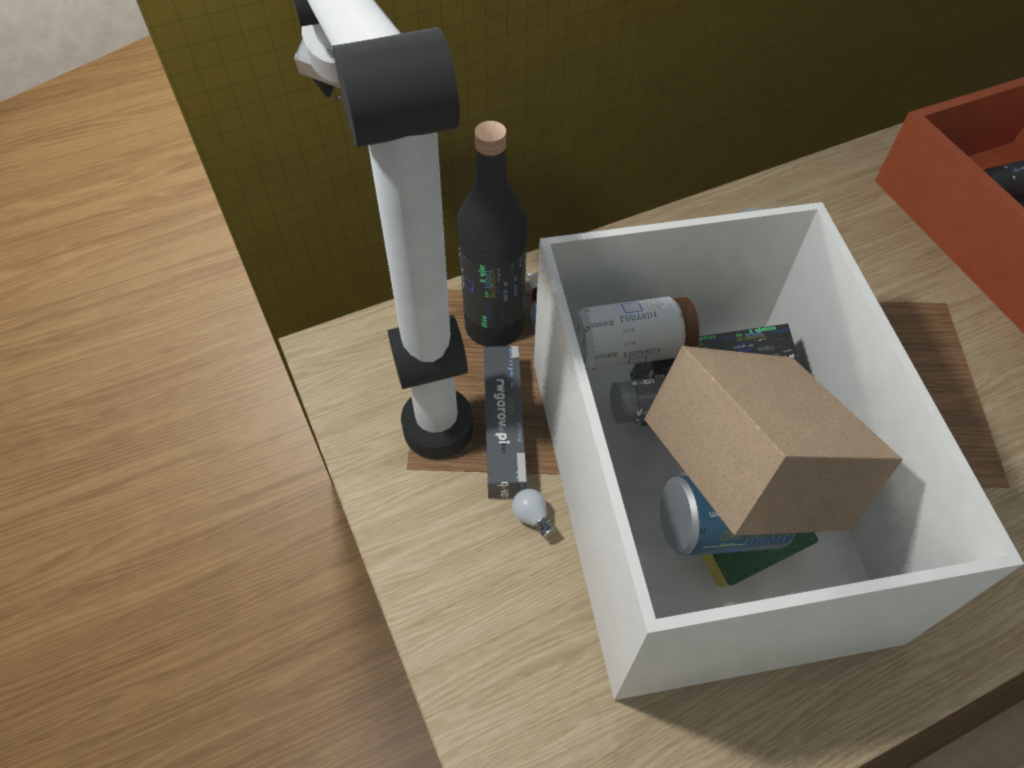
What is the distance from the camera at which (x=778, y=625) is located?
0.639 metres

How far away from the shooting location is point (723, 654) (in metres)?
0.690

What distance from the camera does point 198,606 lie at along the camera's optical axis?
167.1 cm

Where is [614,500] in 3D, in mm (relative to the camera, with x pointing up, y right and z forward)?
(-94, 83, 644)

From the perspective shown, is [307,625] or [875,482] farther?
[307,625]

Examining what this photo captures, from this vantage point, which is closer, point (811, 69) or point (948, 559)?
point (948, 559)

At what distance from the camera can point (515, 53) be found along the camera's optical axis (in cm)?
112.3

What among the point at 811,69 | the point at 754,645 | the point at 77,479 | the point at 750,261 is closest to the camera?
the point at 754,645

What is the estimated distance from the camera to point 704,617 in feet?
1.943

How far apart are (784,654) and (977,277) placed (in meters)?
0.623

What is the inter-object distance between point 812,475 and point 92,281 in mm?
2077

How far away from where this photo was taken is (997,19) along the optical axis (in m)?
1.552

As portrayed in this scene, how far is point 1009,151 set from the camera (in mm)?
1206

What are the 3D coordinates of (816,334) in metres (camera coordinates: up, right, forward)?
(0.054, 0.331, 0.869)

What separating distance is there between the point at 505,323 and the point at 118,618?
3.941 ft

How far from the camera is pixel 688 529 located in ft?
2.386

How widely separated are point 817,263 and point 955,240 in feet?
1.178
